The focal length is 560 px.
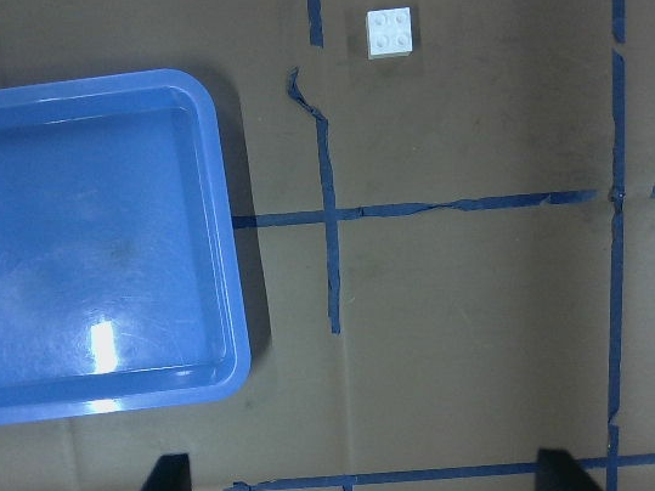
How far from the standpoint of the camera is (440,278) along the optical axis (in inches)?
18.72

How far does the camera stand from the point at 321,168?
462 millimetres

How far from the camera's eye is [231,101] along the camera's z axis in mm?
453

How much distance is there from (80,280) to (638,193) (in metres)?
0.471

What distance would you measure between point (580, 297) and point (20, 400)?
485 millimetres

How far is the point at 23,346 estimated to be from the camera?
48.3 cm

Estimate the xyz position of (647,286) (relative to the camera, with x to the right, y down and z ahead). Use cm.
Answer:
(27.2, 3.5, 47.8)

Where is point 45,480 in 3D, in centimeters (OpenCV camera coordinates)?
(-25.6, 21.3, 50.2)

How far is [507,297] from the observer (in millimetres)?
478

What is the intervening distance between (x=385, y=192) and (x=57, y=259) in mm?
281

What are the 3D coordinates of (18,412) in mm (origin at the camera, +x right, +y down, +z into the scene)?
(-258, 140, 464)

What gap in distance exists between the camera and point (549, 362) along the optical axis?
487 mm

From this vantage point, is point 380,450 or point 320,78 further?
point 380,450

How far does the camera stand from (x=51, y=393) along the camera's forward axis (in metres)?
0.477

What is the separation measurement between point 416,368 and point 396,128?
206 mm

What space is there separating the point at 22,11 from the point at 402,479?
50.6 cm

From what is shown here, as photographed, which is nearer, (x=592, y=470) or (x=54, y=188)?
(x=54, y=188)

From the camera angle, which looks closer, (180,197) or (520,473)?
(180,197)

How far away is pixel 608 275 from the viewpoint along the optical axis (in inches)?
18.75

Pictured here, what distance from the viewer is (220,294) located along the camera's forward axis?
472 millimetres

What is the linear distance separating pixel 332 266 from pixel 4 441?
33.4 centimetres
